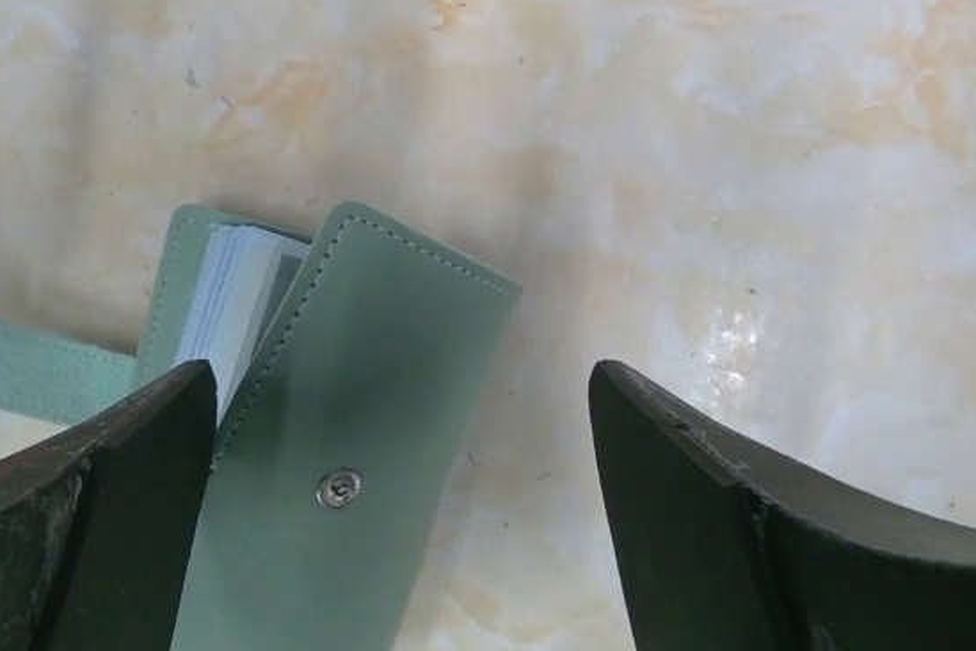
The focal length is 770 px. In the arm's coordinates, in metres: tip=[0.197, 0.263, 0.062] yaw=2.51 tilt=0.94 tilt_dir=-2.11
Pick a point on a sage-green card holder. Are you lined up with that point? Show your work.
Sage-green card holder: at (358, 395)
Spot straight below the gripper: (403, 378)
Gap right in the picture ~ -0.009 m
Gap up in the picture ~ -0.003 m
Picture right, in the arm's axes = (cos(yaw), sin(yaw)) = (cos(2.51), sin(2.51)) = (-0.807, 0.590)
Picture up, in the arm's axes = (-sin(yaw), cos(yaw)) = (-0.590, -0.807)
Move = gap right * picture right + gap up * picture up = -0.009 * (-0.807, 0.590) + (-0.003) * (-0.590, -0.807) = (0.009, -0.003) m
Goal = tip + move = (0.197, 0.263) + (0.009, -0.003) = (0.206, 0.260) m
Distance to move = sqrt(0.009**2 + (-0.003)**2) = 0.009 m
Lined up (within 0.02 m)? 0.009 < 0.02, so yes
